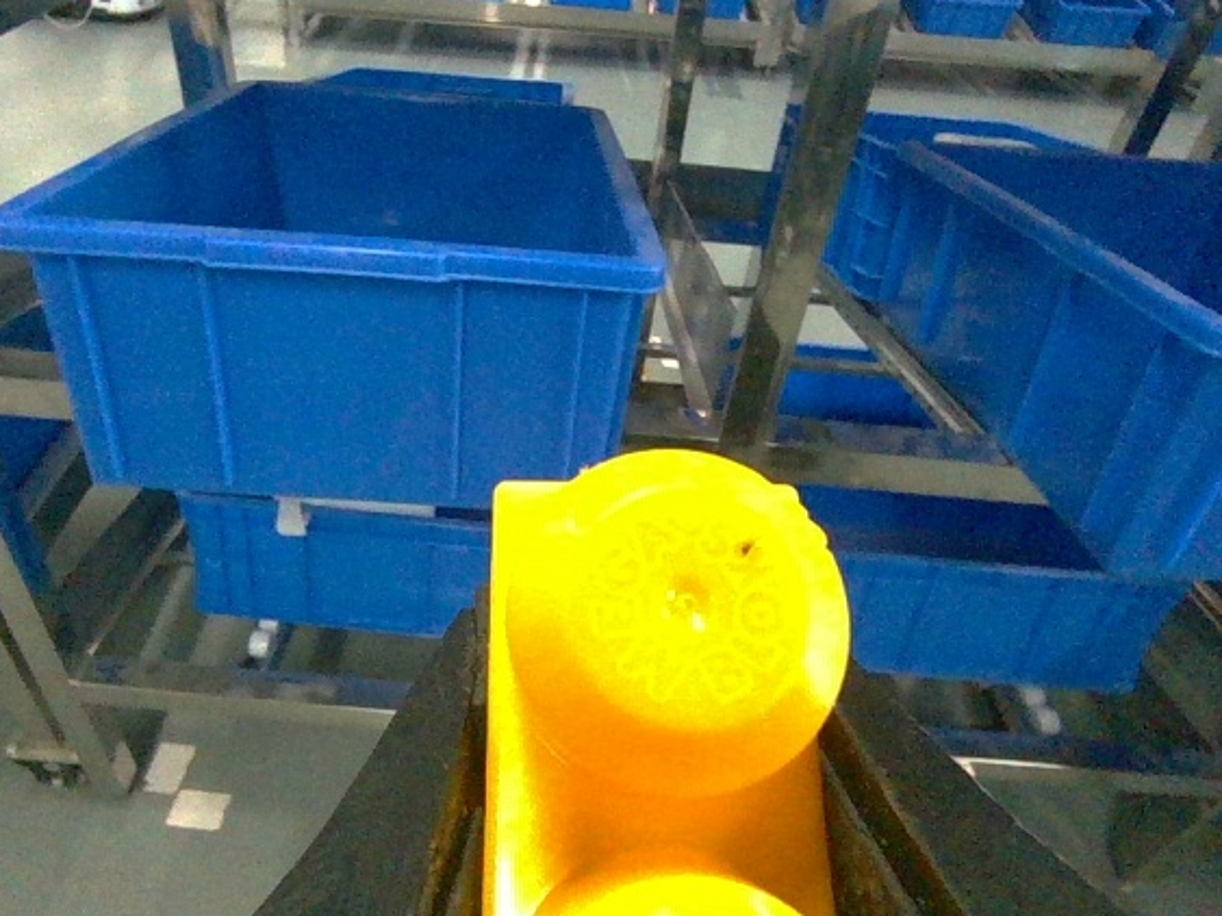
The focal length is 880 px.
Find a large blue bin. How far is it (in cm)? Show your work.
Location: (335, 287)
Edges: (35, 269), (644, 309)
Span in the image = √((644 − 35)² + (309 − 269)²) = 610 px
Real span ≈ 33.1 cm
Distance = focal length × real span / span in the image = 880 × 33.1 / 610 = 47.8 cm
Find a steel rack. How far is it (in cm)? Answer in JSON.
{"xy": [810, 148], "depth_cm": 54.3}
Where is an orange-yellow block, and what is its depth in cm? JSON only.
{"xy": [669, 656], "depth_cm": 6.8}
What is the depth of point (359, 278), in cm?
46.9
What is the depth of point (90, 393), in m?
0.508
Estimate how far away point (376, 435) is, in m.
0.529
